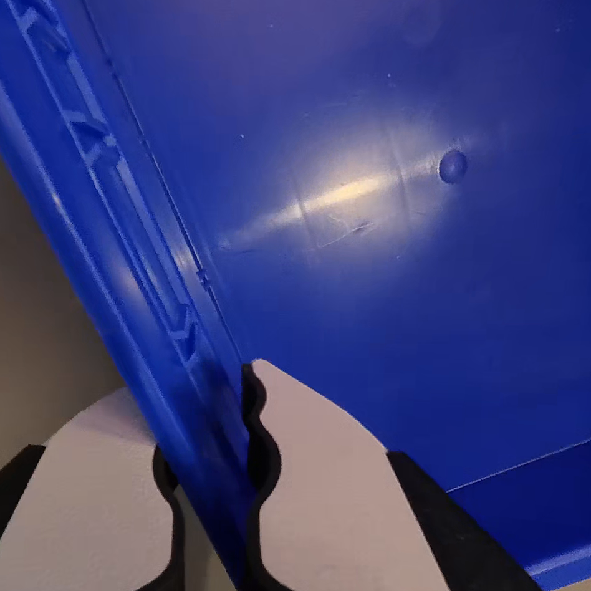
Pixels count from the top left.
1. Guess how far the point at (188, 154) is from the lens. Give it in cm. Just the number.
16.9
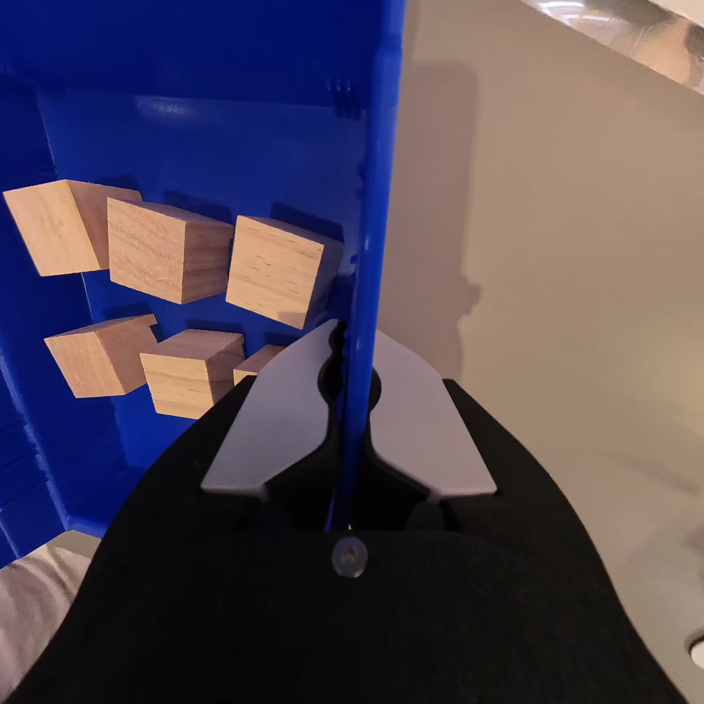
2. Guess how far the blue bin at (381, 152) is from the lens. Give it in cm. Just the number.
6.5
